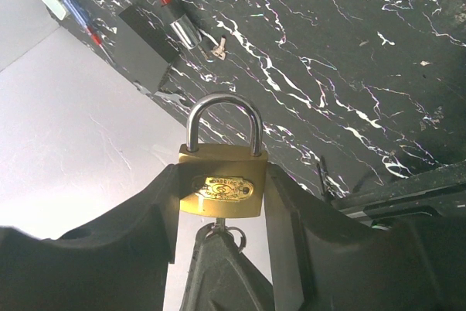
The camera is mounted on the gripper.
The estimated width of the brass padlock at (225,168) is 3.6 centimeters.
